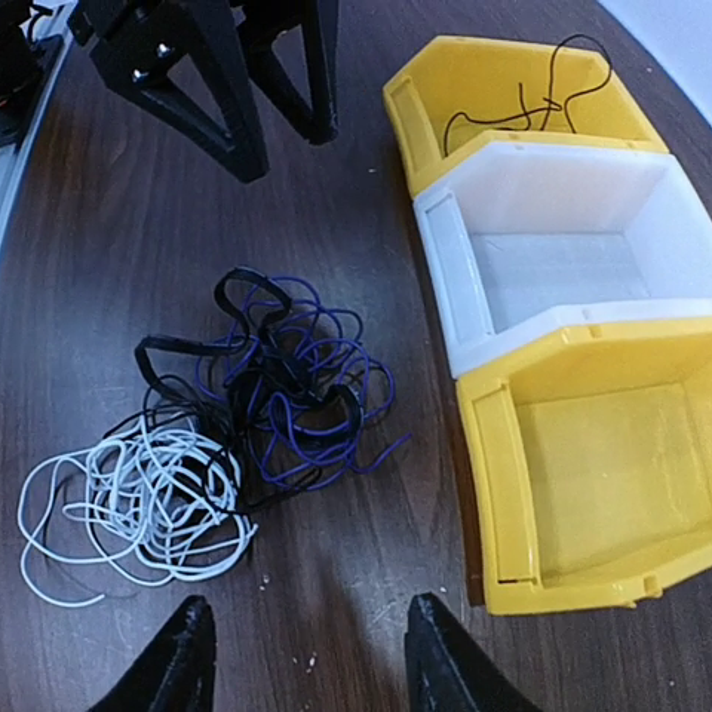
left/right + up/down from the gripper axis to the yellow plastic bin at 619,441 right 185 mm / down 63 mm
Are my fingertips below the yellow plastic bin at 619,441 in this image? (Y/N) Y
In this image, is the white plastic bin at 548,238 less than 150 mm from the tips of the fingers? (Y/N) N
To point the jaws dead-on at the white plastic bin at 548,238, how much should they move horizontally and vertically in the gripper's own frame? right 169 mm / up 33 mm
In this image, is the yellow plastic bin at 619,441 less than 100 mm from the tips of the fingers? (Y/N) N
